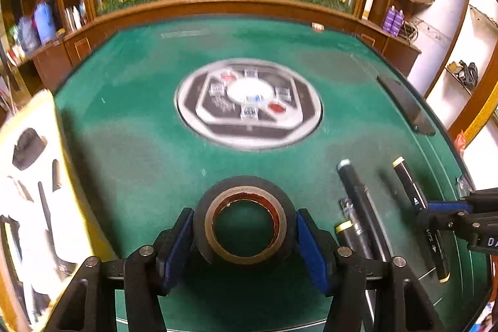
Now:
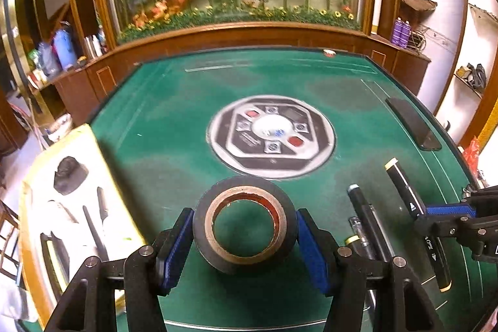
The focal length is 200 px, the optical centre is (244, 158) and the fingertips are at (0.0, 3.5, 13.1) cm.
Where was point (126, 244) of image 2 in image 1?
[71, 225]
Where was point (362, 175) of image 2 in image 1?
[352, 150]
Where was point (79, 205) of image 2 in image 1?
[35, 182]
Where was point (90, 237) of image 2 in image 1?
[43, 218]
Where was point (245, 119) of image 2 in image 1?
[219, 82]
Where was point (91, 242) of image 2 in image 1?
[44, 224]
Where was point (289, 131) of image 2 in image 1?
[269, 96]
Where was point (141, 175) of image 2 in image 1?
[99, 145]
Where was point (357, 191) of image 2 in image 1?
[349, 169]
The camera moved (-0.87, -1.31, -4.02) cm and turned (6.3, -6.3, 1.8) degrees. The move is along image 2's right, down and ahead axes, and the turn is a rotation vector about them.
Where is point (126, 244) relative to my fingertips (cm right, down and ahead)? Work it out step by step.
In image 1: (71, 225)
Lens distortion: too large to triangulate
Depth by eye ≈ 14.4 cm
Right of the camera ≈ -10.5 cm
Down from the camera ≈ 7.7 cm
From the fingertips = (right, down, depth) - fingertips = (-10.5, 7.7, 14.4) - (0.0, 3.5, 13.1) = (-10.5, 4.2, 1.3) cm
If I closed now, would that point be between the fingertips? no
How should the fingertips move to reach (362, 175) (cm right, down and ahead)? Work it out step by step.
In image 1: (352, 150)
Lens distortion: too large to triangulate
Depth by eye ≈ 23.2 cm
Right of the camera ≈ 15.7 cm
Down from the camera ≈ 2.2 cm
From the fingertips = (right, down, depth) - fingertips = (15.7, 2.2, 23.2) - (0.0, 3.5, 13.1) = (15.7, -1.3, 10.1) cm
If I closed now, would that point be between the fingertips? no
